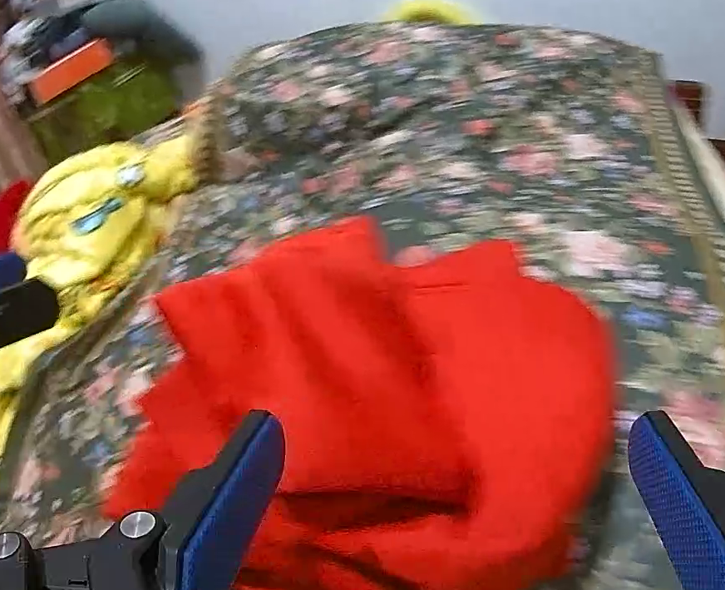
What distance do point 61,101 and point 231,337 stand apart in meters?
1.676

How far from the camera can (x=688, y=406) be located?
25.5 cm

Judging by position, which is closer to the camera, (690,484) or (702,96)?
(690,484)

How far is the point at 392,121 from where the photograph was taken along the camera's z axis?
69.8 cm

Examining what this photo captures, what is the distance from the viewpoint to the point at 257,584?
225 mm

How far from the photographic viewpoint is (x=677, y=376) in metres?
0.272

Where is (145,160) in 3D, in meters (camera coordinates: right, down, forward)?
(-0.336, -0.199, 0.716)

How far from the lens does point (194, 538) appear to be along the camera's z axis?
0.074 metres

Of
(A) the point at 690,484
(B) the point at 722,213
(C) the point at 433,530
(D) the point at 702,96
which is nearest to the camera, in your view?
(A) the point at 690,484

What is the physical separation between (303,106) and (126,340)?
39.5 centimetres

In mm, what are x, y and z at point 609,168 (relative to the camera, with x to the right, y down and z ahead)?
(281, -147, 530)

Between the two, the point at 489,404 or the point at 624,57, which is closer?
the point at 489,404

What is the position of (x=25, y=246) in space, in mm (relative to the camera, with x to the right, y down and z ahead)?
(-533, -70, 674)

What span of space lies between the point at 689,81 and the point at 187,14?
165.1cm

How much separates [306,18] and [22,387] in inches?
56.68

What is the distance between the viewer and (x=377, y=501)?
0.199m

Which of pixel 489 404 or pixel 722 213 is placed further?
pixel 722 213

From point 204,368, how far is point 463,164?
1.231 feet

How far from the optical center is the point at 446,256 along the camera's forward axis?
0.362 metres

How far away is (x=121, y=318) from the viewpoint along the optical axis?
0.590m

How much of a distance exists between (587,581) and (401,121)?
24.63 inches

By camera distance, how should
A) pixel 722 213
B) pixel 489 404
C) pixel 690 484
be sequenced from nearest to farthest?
pixel 690 484
pixel 489 404
pixel 722 213

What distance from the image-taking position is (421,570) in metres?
0.176
